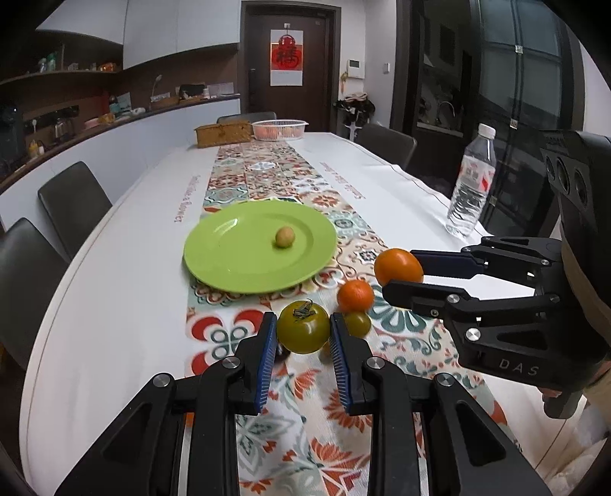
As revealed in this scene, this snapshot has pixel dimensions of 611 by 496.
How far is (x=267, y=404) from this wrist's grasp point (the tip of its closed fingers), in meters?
0.103

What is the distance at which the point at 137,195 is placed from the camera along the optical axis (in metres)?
0.526

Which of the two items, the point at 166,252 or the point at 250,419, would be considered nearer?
the point at 250,419

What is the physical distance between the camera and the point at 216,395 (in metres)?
0.060

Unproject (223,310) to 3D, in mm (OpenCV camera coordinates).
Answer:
(-89, 57, 250)

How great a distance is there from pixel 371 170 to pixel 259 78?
6.603 ft

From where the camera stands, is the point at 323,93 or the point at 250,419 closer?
the point at 250,419

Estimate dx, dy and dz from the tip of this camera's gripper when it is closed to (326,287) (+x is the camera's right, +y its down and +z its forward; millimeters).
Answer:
(29, 0, 150)

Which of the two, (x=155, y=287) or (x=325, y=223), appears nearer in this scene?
(x=155, y=287)

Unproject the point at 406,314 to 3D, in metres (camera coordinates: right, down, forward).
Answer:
(0.118, 0.063, 0.246)

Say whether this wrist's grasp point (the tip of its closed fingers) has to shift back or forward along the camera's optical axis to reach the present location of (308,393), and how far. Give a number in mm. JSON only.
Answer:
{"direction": "forward", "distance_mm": 51}

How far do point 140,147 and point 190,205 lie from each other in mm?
1655

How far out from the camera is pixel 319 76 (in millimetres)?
1912

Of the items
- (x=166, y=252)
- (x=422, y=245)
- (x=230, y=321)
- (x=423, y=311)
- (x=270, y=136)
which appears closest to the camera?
(x=423, y=311)

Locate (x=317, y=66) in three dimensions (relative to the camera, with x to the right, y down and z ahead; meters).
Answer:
(0.156, -2.009, 1.828)

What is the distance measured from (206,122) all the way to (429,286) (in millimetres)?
2056

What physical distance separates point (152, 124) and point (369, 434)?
2.219 metres

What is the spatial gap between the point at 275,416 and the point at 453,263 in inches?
7.18

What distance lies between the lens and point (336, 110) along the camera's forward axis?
203.9 centimetres

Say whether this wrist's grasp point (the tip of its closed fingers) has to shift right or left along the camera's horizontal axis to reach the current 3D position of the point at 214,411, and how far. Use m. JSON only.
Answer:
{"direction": "left", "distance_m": 0.025}

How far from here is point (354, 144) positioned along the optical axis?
0.917 metres

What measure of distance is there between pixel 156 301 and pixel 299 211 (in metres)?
0.262

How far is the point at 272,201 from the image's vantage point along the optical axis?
1.354 ft

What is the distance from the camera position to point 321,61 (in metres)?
1.796

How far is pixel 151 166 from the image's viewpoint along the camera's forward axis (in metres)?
0.762

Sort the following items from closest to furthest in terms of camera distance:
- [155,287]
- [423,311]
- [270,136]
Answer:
[423,311]
[155,287]
[270,136]

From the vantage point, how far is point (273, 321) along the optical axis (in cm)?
11.3
